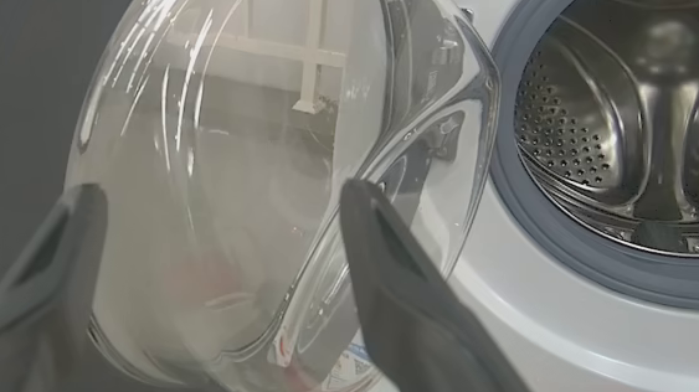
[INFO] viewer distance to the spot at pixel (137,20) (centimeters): 22
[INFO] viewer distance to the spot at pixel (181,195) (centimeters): 25
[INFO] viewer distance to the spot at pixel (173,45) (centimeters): 23
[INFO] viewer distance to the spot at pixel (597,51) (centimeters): 89
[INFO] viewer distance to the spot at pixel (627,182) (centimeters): 90
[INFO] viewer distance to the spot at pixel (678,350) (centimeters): 62
